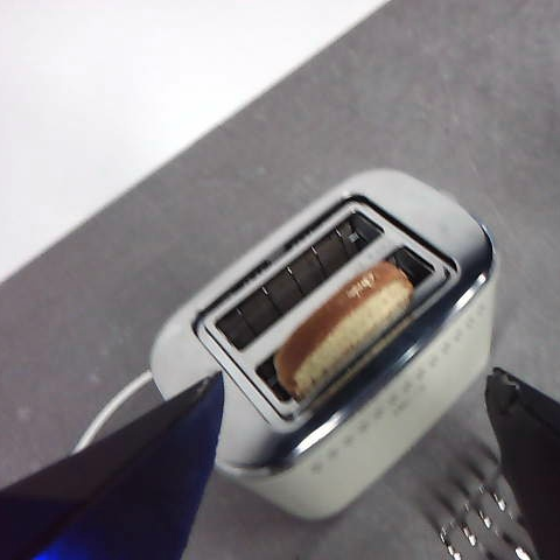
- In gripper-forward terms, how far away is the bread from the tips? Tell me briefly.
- 175 mm from the fingertips.
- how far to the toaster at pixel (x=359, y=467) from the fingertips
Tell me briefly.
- Estimated at 304 mm.
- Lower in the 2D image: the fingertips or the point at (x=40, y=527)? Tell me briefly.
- The point at (x=40, y=527) is lower in the 2D image.
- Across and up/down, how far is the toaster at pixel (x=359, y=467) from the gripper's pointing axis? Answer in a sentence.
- You'd move 3 mm right and 209 mm down.
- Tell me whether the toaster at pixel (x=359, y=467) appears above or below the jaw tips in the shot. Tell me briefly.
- In the shot, the toaster at pixel (x=359, y=467) is below the jaw tips.
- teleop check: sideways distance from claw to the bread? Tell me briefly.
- About 6 mm left.
